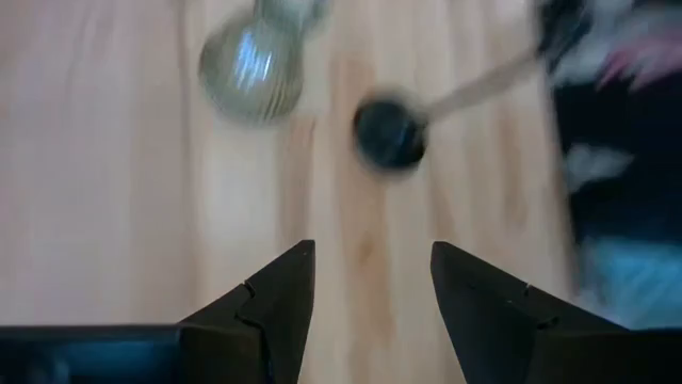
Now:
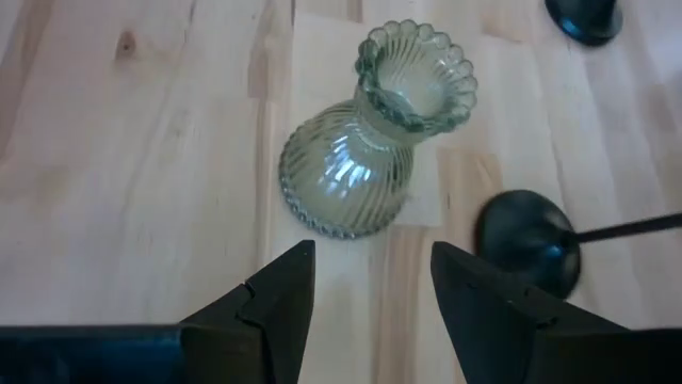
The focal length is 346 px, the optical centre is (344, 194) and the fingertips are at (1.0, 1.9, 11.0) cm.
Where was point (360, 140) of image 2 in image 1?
[262, 32]
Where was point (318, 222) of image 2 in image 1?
[232, 112]
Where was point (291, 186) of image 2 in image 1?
[209, 83]
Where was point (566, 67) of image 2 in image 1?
out of view
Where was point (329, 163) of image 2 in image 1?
[238, 56]
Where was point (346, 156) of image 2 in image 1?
[251, 47]
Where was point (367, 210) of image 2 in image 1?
[270, 96]
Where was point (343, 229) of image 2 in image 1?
[253, 116]
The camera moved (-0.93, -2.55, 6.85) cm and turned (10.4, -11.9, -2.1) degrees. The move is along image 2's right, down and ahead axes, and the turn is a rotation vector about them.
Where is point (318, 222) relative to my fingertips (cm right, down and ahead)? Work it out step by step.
Same point in image 1: (232, 112)
Lens distortion: small
Corrected for the turn = (232, 112) rotated by (-10.4, 11.9, 2.1) degrees = (311, 176)
Disparity in y = 176 - 222 = -46 px
Pixels from centre = 176 - 194 = -18 px
Depth = (focal length * move down - pixels from centre * move ahead) / disparity = (346 * (-2.55) - (-18) * 6.85) / (-46) = (-882.3 - (-123.3)) / (-46) = -759 / (-46) = 16.5 cm
Right of the camera = (x - centre x) * depth / focal length = (318 - 344) * 16.5 / 346 = -1.2 cm
Down from the camera = (y - centre y) * depth / focal length = (222 - 194) * 16.5 / 346 = 1.3 cm
From the fingertips = (right, down, depth) - fingertips = (-1.2, 1.3, 16.5) - (1.0, 1.9, 11.0) = (-2.2, -0.6, 5.5) cm
Between the fingers? no
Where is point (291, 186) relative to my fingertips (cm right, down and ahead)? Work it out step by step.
Same point in image 1: (209, 83)
Lens distortion: small
Corrected for the turn = (209, 83) rotated by (-10.4, 11.9, 2.1) degrees = (293, 150)
Disparity in y = 150 - 186 = -36 px
Pixels from centre = 150 - 194 = -44 px
Depth = (focal length * move down - pixels from centre * move ahead) / disparity = (346 * (-2.55) - (-44) * 6.85) / (-36) = (-882.3 - (-301.4)) / (-36) = -580.9 / (-36) = 16.1 cm
Right of the camera = (x - centre x) * depth / focal length = (291 - 344) * 16.1 / 346 = -2.5 cm
Down from the camera = (y - centre y) * depth / focal length = (186 - 194) * 16.1 / 346 = -0.4 cm
From the fingertips = (right, down, depth) - fingertips = (-2.5, -0.4, 16.1) - (1.0, 1.9, 11.0) = (-3.5, -2.3, 5.1) cm
Between the fingers? no
